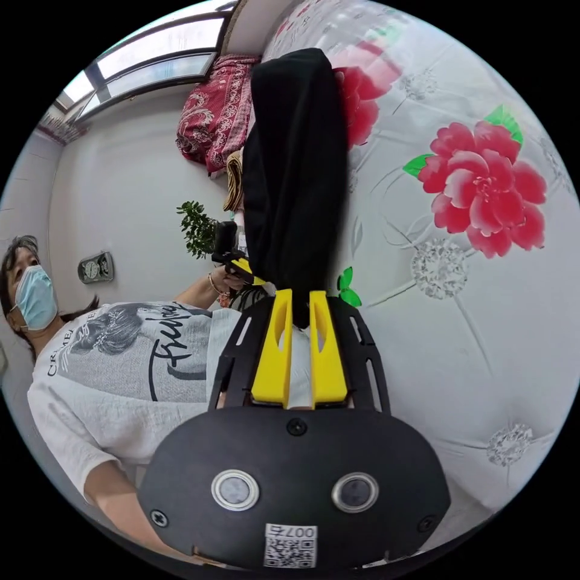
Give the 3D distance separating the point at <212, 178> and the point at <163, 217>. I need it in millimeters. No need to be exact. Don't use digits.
Four hundred ninety-three millimetres

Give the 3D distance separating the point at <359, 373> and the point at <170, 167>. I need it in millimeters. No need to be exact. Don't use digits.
One thousand six hundred fifty-four millimetres

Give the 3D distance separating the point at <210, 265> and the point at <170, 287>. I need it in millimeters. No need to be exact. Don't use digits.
Three hundred ninety-six millimetres

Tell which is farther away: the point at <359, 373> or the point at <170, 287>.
The point at <170, 287>

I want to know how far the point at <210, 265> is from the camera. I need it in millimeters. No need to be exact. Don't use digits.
One thousand three hundred thirteen millimetres

